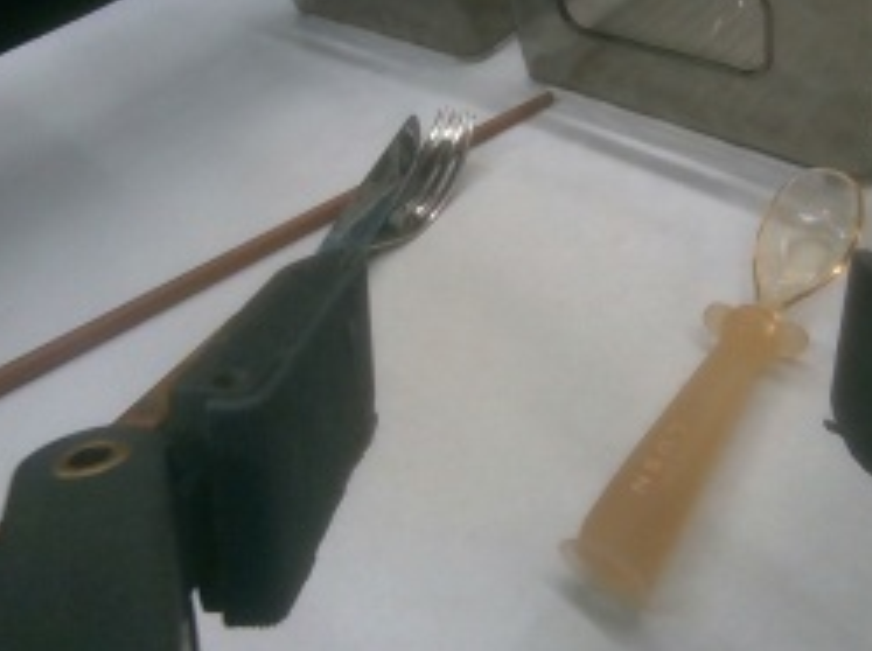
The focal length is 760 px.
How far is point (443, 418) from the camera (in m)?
0.204
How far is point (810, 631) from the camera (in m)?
0.149
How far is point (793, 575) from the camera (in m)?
0.157
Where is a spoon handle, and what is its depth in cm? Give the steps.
Pixel: (625, 540)
Opposite edges: (653, 424), (713, 466)
Size in pixels = sqrt((713 - 653)^2 + (466 - 424)^2) = 73 px
Actual size ≈ 1.6 cm
Depth = focal length * actual size / size in pixels = 760 * 1.6 / 73 = 16.7 cm
